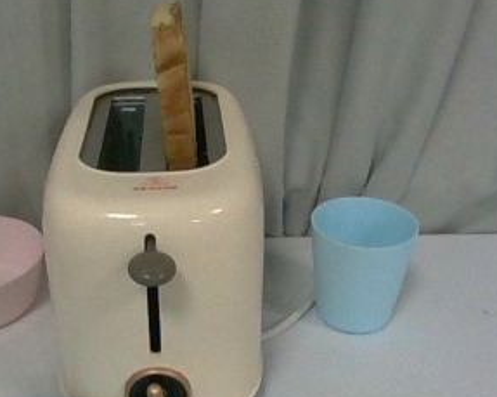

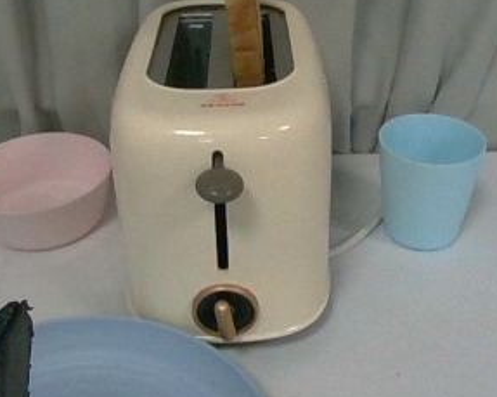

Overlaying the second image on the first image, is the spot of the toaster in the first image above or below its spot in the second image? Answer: below
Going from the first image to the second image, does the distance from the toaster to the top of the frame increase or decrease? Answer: decrease
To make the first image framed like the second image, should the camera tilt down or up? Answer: down
